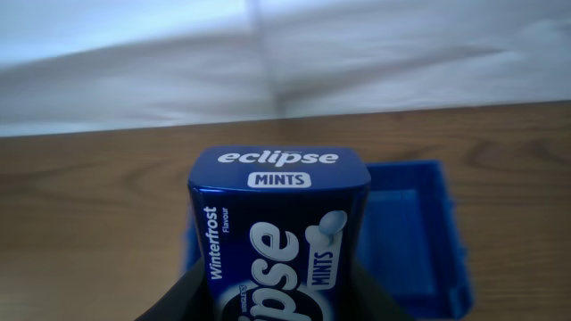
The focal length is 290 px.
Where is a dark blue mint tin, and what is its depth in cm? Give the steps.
Pixel: (278, 196)
Edges: (197, 233), (358, 233)
Size in the image = 358 - 197 = 161 px
Real size ≈ 3.4 cm
Distance = focal length · real size / size in the image = 290 · 3.4 / 161 = 6.1 cm
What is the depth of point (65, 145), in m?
0.517
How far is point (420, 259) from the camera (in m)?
0.365
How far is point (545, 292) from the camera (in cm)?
33.9
